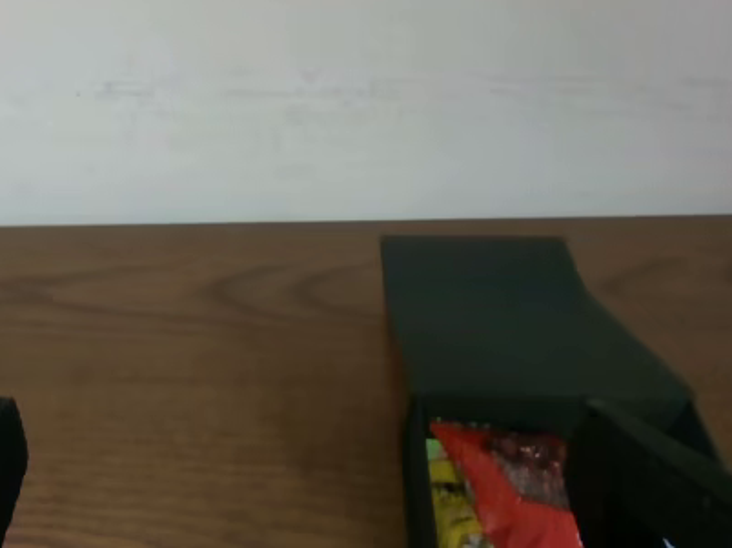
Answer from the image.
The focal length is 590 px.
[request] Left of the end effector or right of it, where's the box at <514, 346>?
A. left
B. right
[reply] B.
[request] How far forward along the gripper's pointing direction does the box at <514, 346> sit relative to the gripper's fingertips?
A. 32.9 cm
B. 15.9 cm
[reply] A.
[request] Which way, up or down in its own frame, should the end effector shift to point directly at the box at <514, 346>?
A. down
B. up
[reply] A.
